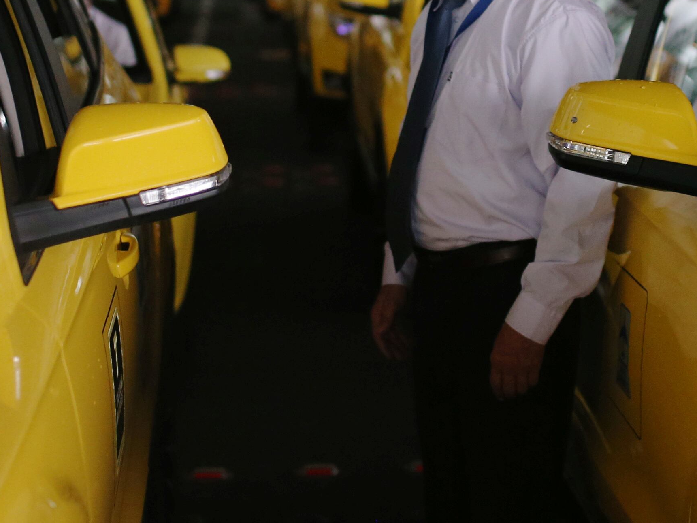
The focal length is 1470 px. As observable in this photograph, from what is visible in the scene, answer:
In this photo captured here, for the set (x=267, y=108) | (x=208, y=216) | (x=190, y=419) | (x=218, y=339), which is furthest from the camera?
(x=267, y=108)

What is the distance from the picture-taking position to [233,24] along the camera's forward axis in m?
24.6

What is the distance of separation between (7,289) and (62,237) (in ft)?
0.49

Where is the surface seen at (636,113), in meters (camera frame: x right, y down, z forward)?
(0.53, -0.27, 2.67)

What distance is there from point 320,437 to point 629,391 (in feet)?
7.41

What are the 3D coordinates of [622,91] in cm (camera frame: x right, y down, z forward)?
(51, -32, 271)

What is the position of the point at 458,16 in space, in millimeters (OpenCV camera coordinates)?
(252, -562, 3334)

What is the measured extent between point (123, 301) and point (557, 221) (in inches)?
37.9

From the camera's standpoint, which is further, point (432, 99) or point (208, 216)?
point (208, 216)

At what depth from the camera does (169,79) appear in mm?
5961

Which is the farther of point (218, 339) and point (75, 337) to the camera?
point (218, 339)

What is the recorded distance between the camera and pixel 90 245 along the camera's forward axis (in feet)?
9.50

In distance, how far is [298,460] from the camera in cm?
507

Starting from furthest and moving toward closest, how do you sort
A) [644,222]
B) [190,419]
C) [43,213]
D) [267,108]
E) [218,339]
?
[267,108] > [218,339] > [190,419] > [644,222] > [43,213]

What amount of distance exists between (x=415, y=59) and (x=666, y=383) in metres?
1.05

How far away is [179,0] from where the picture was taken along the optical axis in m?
30.2

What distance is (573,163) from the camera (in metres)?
2.74

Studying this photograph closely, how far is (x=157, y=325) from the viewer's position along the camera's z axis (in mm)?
3940

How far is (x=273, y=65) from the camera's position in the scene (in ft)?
60.0

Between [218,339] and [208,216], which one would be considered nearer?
[218,339]

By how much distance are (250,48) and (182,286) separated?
1582 cm

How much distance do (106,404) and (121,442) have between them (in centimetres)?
22

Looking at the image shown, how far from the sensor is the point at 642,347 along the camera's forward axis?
3.06 meters
